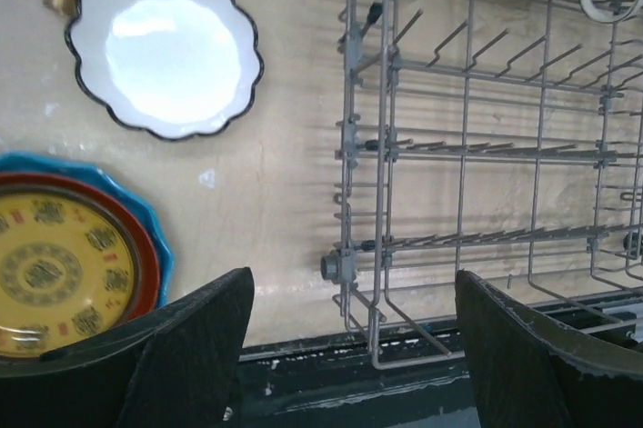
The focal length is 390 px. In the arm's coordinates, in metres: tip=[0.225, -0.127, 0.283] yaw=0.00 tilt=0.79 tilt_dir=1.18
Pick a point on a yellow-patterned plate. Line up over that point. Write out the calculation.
Yellow-patterned plate: at (68, 253)
Where the gripper would land: (265, 204)
Offset right in the picture ≈ -0.167 m
Offset up in the picture ≈ -0.035 m
Picture right, in the arm's axes = (cos(yaw), sin(yaw)) = (cos(0.00), sin(0.00)) = (1.000, 0.000)
Picture up, in the arm's axes = (-sin(yaw), cos(yaw)) = (0.000, 1.000)
Move = offset right · picture right + offset up · picture up = -0.167 · (1.000, 0.000) + (-0.035) · (0.000, 1.000) = (-0.167, -0.035) m
Goal = tip + move = (0.225, -0.127) + (-0.167, -0.035) = (0.058, -0.162) m
Distance to move = √((-0.167)² + (-0.035)²) = 0.171 m
Lined up before moving (within 0.02 m)? 0.171 ≥ 0.02, so no
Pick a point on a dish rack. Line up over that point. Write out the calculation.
Dish rack: at (537, 118)
Where the gripper would land: (265, 204)
Offset right in the picture ≈ 0.342 m
Offset up in the picture ≈ 0.103 m
Picture right, in the arm's axes = (cos(yaw), sin(yaw)) = (cos(0.00), sin(0.00)) = (1.000, 0.000)
Picture up, in the arm's axes = (-sin(yaw), cos(yaw)) = (0.000, 1.000)
Move = offset right · picture right + offset up · picture up = 0.342 · (1.000, 0.000) + 0.103 · (0.000, 1.000) = (0.342, 0.103) m
Goal = tip + move = (0.225, -0.127) + (0.342, 0.103) = (0.567, -0.024) m
Distance to move = √(0.342² + 0.103²) = 0.357 m
Lined up before moving (within 0.02 m)? 0.357 ≥ 0.02, so no
